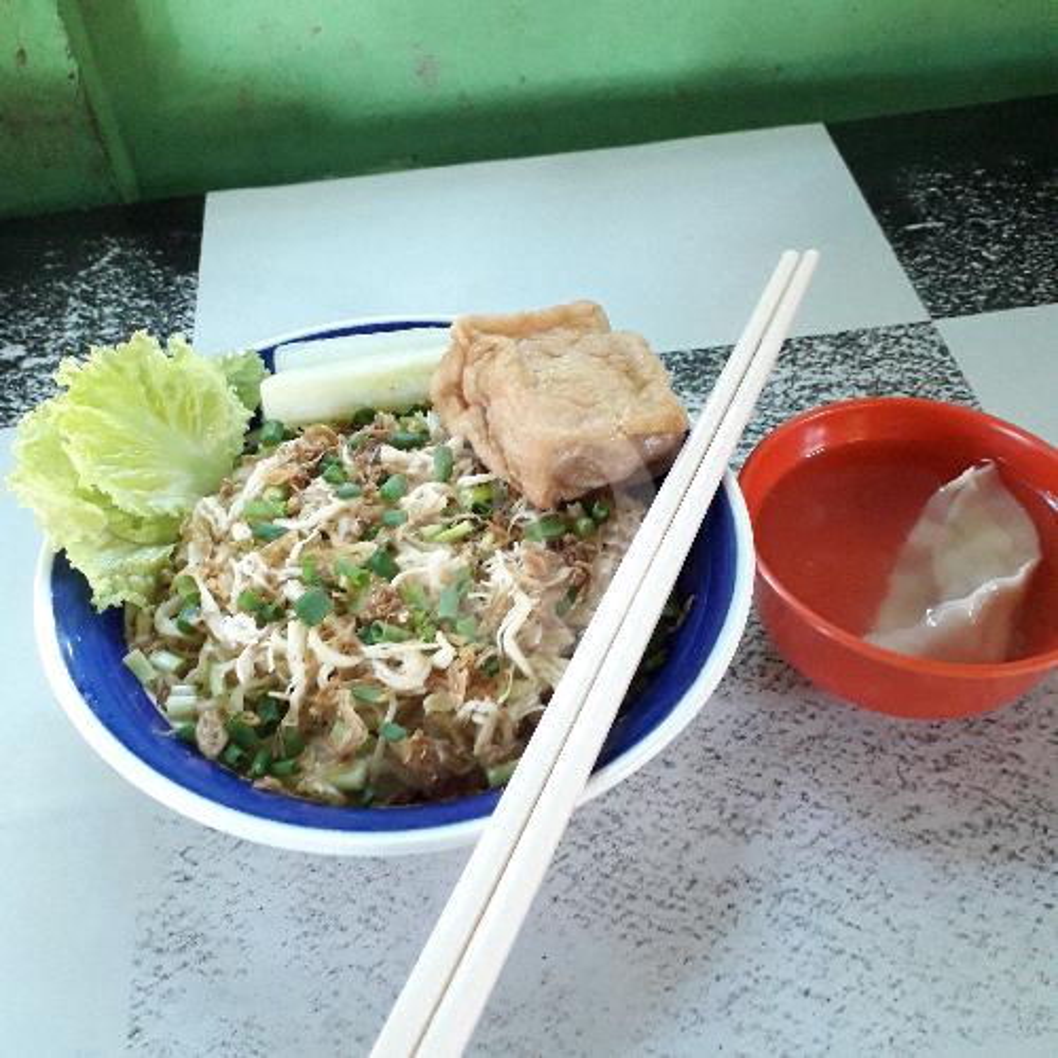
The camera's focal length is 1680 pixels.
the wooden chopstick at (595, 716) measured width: 0.006 m.
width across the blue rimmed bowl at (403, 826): 0.158 m.
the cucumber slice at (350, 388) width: 0.016 m.
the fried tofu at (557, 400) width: 0.055 m.
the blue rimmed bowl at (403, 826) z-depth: 0.381 m.
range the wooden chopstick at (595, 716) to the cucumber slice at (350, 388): 0.140 m.
